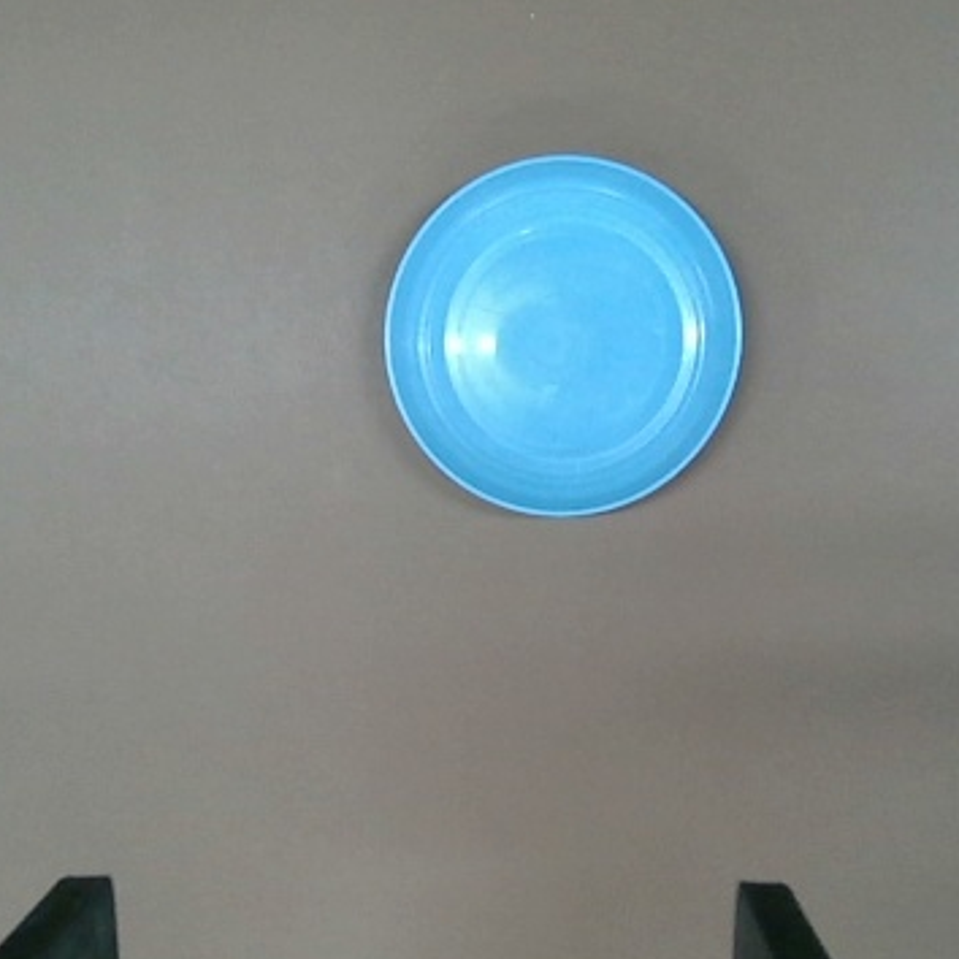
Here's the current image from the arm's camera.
Let me know whether the medium blue plate seen at [564, 310] exceeds 6 inches in width.
Answer: Yes.
How far back from the lens is the medium blue plate seen at [564, 310]? Write numbers in words.
Answer: Twenty-four inches.
